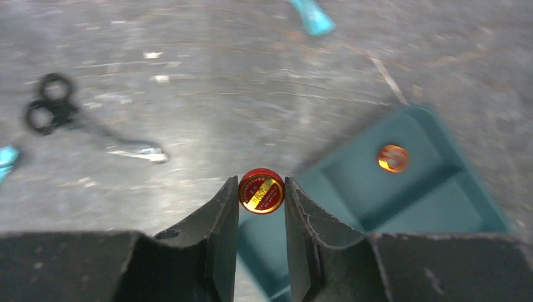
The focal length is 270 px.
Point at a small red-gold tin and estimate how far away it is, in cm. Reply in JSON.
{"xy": [261, 187], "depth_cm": 14.2}
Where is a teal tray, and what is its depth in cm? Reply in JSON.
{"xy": [432, 198], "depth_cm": 25.8}
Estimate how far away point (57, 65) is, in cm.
26.5
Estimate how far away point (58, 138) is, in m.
0.269
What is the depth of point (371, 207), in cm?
26.0
